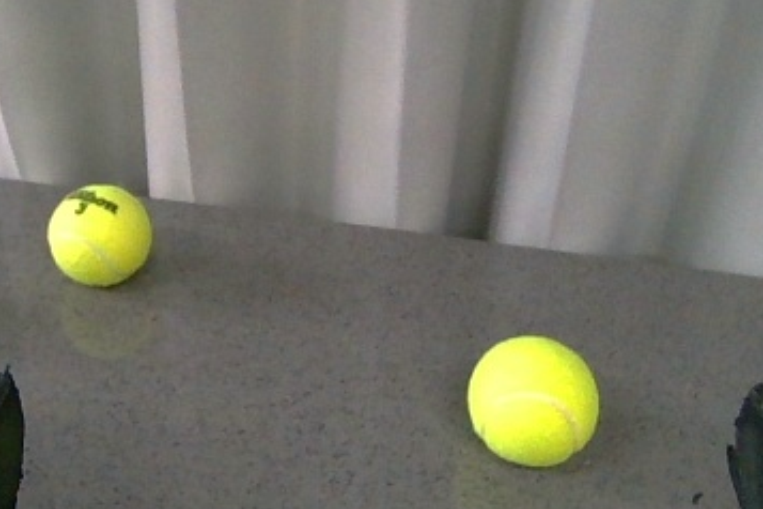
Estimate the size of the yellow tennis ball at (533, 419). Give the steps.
True span ≈ 6.6 cm
Opposite edges: (533, 336), (533, 465)
Span in the image = 465 - 336 = 129 px
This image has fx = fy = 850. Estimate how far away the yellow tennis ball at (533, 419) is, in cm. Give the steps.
Distance from the camera = focal length × true span / span in the image = 850 × 6.6 / 129 = 43.5 cm
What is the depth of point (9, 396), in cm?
9.7
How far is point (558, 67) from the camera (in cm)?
57.3
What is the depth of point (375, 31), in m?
0.585
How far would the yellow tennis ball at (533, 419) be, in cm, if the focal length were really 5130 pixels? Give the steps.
Distance from the camera = focal length × true span / span in the image = 5130 × 6.6 / 129 = 262.5 cm
